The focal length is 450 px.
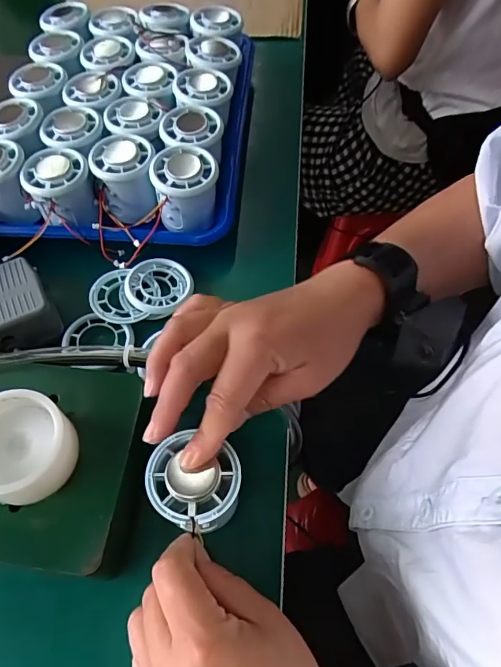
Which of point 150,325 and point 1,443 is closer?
point 1,443

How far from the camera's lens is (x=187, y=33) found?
0.511 metres

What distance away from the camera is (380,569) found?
30.0 centimetres

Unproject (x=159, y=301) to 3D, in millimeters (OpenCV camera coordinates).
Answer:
(-76, -25, 370)

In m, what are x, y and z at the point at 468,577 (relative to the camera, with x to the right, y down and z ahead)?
(0.102, 0.116, 0.210)

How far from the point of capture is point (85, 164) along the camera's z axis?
0.387m

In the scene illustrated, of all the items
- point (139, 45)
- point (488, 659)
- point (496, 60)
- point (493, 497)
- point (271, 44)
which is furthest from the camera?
point (496, 60)

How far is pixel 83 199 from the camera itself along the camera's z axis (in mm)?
392

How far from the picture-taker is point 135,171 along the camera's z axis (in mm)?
383

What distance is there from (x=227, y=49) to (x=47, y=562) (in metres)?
0.491

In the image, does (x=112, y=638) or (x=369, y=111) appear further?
(x=369, y=111)

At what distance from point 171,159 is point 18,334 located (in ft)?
0.622

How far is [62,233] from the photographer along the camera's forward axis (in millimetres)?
388

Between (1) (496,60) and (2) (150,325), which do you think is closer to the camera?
(2) (150,325)

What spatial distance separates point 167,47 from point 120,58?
1.93 inches

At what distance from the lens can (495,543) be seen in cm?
20.4

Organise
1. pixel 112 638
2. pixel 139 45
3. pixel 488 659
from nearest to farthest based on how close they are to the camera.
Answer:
pixel 488 659 → pixel 112 638 → pixel 139 45

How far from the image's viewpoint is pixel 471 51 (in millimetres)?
663

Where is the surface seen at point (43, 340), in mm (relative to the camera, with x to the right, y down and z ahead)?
(-168, 7, 353)

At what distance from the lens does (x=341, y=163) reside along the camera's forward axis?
2.829ft

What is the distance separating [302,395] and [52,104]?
37.3 centimetres

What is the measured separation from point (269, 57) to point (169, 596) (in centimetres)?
64.6

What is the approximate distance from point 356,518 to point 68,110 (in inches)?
17.10
